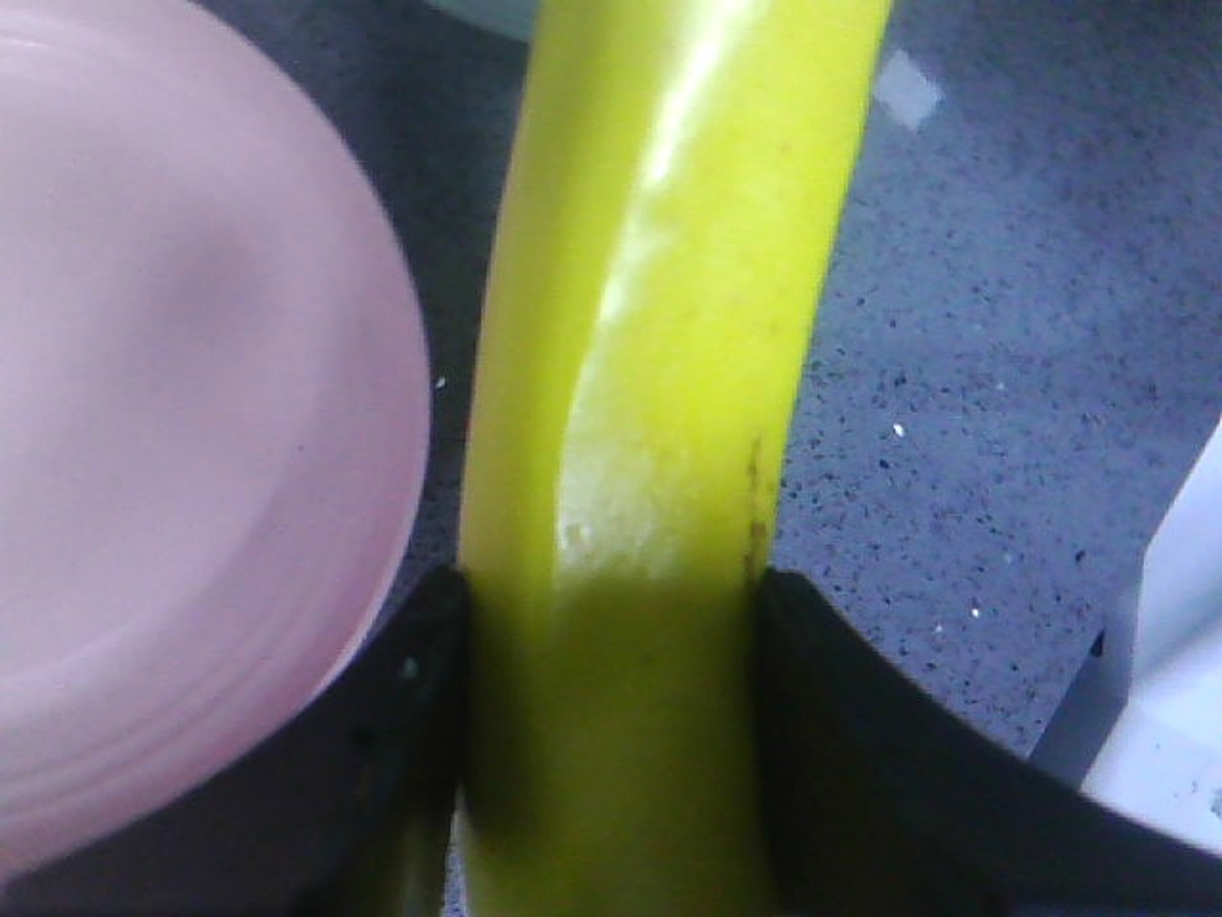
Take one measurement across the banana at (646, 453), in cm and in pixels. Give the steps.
Real size ≈ 4.0 cm
Endpoints: (472, 430), (780, 471)
Size in pixels = √((780 - 472)² + (471 - 430)²) = 311 px
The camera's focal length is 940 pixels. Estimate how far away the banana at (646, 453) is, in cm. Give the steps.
Distance from the camera = focal length · real size / size in pixels = 940 · 4.0 / 311 = 12.1 cm
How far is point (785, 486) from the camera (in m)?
0.27
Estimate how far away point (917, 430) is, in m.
0.28
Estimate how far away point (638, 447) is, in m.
0.11
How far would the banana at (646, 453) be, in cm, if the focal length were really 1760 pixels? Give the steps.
Distance from the camera = focal length · real size / size in pixels = 1760 · 4.0 / 311 = 22.6 cm
